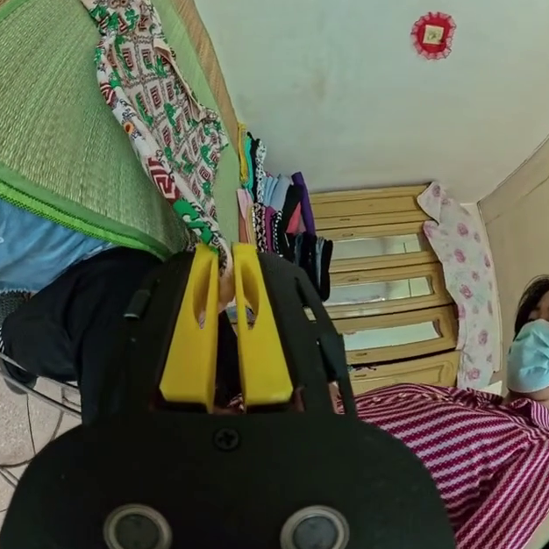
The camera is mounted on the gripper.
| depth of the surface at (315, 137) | 1.43 metres. |
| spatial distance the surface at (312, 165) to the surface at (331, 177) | 0.26 metres. |
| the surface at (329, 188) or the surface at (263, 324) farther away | The surface at (329, 188). |
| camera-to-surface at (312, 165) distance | 1.73 metres. |
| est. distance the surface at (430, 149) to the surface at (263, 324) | 2.11 metres. |
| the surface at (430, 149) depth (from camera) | 1.54 metres. |
